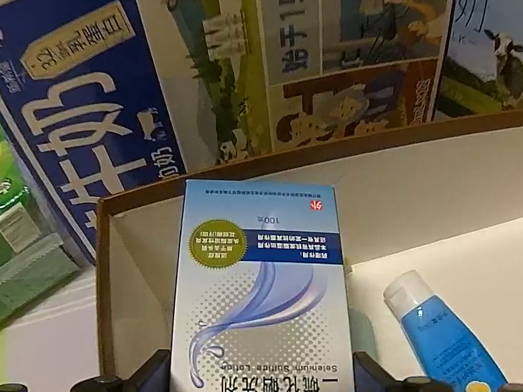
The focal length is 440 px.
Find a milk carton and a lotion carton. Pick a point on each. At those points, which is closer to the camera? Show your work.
Milk carton: at (215, 39), depth ~ 20.0 cm
Lotion carton: at (262, 327), depth ~ 12.8 cm
Depths: 12.8 < 20.0
Answer: lotion carton
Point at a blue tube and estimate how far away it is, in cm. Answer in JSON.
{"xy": [444, 344], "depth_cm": 23.5}
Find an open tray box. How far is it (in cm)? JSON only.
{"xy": [479, 186], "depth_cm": 25.6}
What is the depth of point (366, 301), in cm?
27.9
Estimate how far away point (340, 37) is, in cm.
21.6
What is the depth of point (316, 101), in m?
0.251
